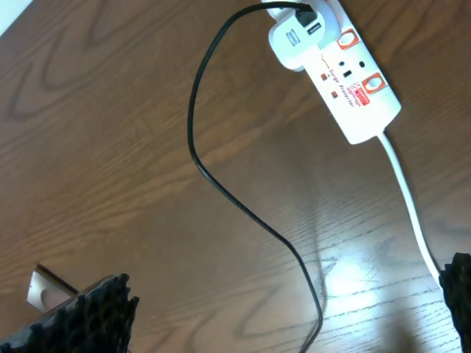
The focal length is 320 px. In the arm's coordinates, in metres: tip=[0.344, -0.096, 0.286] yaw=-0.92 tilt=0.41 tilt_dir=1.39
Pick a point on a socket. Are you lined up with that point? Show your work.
Socket: pixel (355, 76)
Going straight down, the gripper lands at: (346, 173)
Gap right in the picture: about 0.008 m
Gap up in the picture: about 0.107 m
Picture right, in the arm's axes = (cos(yaw), sin(yaw)) = (cos(-0.92), sin(-0.92)) = (0.606, -0.796)
Picture up, in the arm's axes = (-sin(yaw), cos(yaw)) = (0.796, 0.606)
Move = gap right * picture right + gap up * picture up = 0.008 * (0.606, -0.796) + 0.107 * (0.796, 0.606) = (0.090, 0.058) m
New position = tip + move = (0.344, -0.096) + (0.090, 0.058) = (0.434, -0.038) m
Length of the move = sqrt(0.090^2 + 0.058^2) = 0.107 m
Lined up (within 0.02 m)? 0.107 >= 0.02, so no
